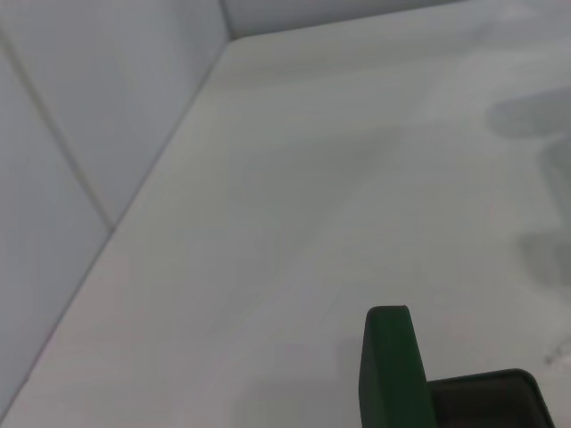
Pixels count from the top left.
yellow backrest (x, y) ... Yellow backrest not visible
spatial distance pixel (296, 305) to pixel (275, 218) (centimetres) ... 8.8
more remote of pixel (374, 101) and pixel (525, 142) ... pixel (374, 101)
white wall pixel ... (80, 134)
